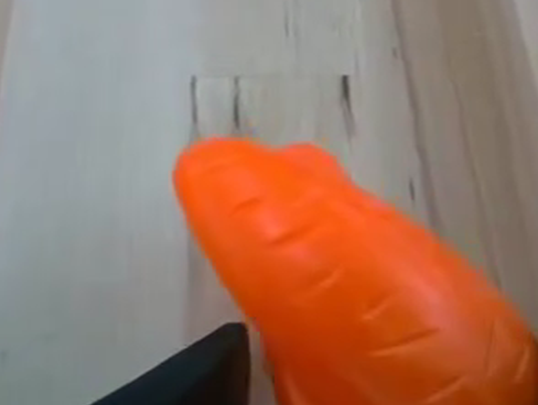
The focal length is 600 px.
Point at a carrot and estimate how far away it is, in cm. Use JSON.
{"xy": [370, 347], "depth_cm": 8.6}
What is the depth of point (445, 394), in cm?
8.4
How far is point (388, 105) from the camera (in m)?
0.134
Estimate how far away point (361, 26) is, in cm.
14.1
